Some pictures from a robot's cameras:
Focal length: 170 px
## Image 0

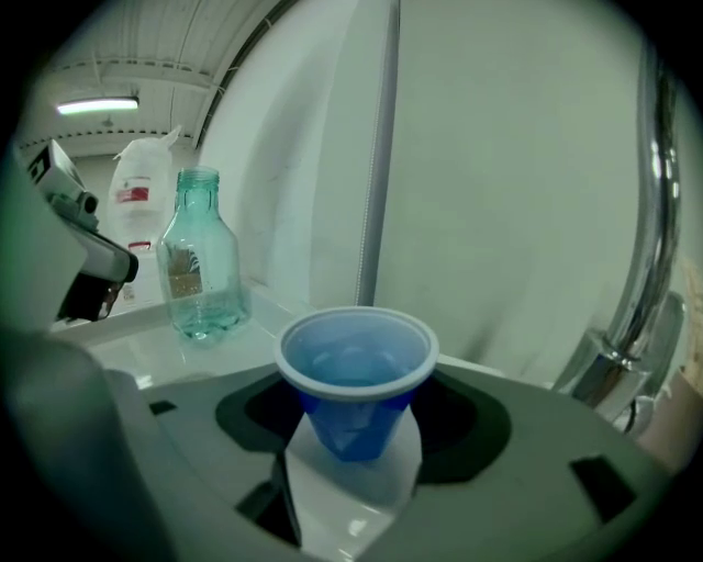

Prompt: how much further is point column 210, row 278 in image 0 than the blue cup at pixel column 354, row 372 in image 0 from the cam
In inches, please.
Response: 3.1

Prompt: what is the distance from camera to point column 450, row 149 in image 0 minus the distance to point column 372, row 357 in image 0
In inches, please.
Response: 4.0

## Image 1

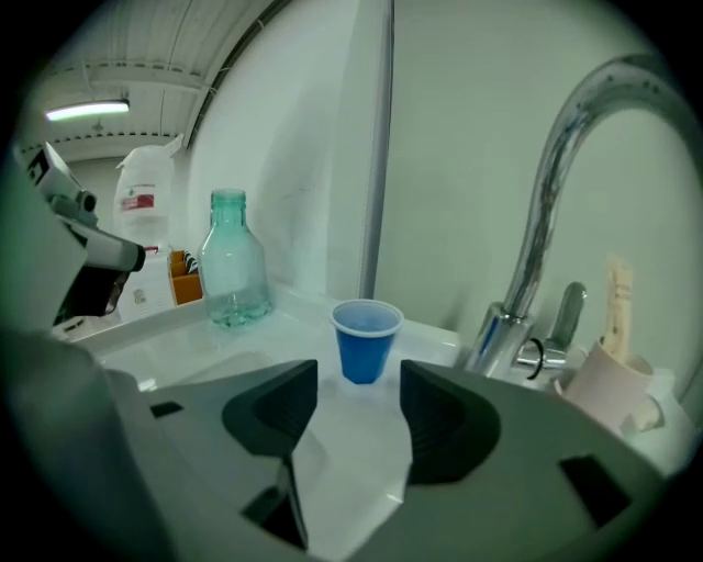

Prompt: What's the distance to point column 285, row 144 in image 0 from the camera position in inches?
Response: 8.5

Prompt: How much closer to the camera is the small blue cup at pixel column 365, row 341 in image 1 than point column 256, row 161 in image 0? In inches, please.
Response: 5.4

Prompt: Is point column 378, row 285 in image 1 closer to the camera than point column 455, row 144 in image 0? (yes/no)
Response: no

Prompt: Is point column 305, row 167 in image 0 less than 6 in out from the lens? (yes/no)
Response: no

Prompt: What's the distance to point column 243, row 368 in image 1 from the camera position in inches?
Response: 7.2

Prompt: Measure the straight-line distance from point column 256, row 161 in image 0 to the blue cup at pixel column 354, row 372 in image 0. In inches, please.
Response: 16.7

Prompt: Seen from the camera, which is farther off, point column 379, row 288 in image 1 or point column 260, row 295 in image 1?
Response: point column 379, row 288 in image 1

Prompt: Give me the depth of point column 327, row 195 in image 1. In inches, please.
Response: 10.2

